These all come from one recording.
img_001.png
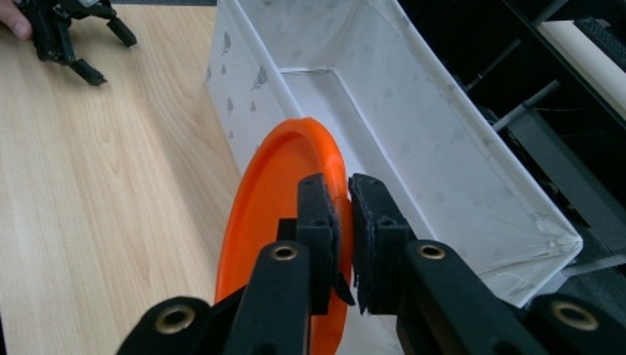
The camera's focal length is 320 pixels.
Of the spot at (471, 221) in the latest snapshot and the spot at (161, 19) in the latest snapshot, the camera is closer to the spot at (471, 221) in the latest snapshot.
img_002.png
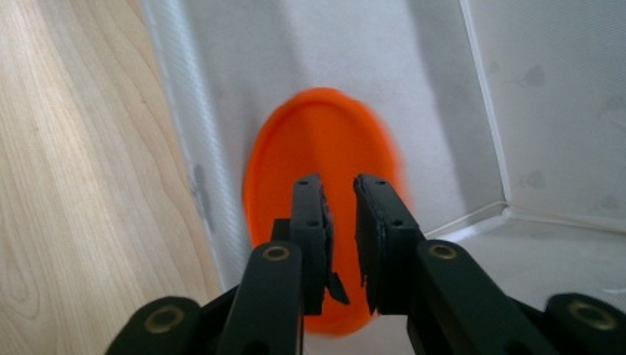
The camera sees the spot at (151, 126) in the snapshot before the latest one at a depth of 45.3 cm.
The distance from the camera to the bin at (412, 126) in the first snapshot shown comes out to 52.9 cm.
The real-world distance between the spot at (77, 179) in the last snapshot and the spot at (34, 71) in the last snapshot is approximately 8.1 cm.
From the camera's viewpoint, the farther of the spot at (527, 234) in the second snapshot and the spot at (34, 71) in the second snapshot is the spot at (527, 234) in the second snapshot.
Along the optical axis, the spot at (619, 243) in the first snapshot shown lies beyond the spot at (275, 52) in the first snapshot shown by 85.3 cm.
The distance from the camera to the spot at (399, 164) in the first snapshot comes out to 56.9 cm.
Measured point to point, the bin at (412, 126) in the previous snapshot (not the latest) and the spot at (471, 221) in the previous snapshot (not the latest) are 17.4 cm apart.
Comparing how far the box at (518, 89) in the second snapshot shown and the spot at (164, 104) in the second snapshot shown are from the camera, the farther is the box at (518, 89) in the second snapshot shown.
